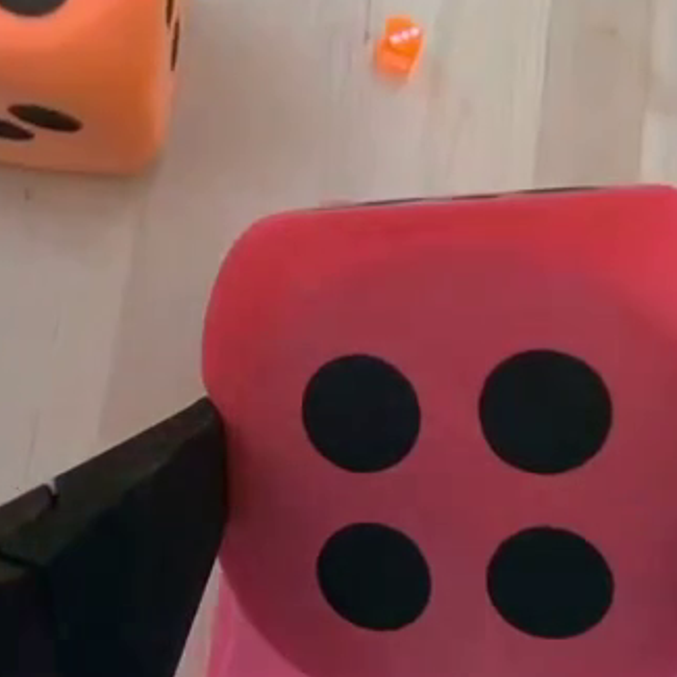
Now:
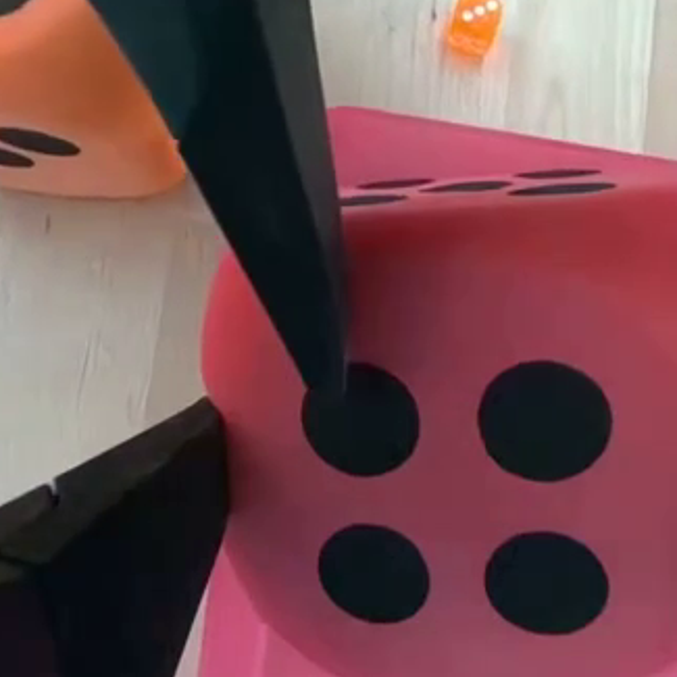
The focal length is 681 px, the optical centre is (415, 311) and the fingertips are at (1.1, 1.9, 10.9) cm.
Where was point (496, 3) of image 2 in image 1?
[418, 30]
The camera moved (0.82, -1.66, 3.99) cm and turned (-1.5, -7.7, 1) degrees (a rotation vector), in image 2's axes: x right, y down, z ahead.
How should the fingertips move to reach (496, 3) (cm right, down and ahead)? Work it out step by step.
Same point in image 1: (418, 30)
Lens distortion: small, but there's too little parallax to triangulate reliably
Depth by eye ≈ 20.7 cm
Right of the camera = (x − centre x) × depth ÷ focal length = (496 − 415) × 20.7 ÷ 681 = 2.5 cm
Down from the camera = (y − centre y) × depth ÷ focal length = (3 − 311) × 20.7 ÷ 681 = -9.4 cm
Offset = (right, down, depth) − fingertips = (2.5, -9.4, 20.7) − (1.1, 1.9, 10.9) = (1.4, -11.3, 9.8) cm
Between the fingers? no
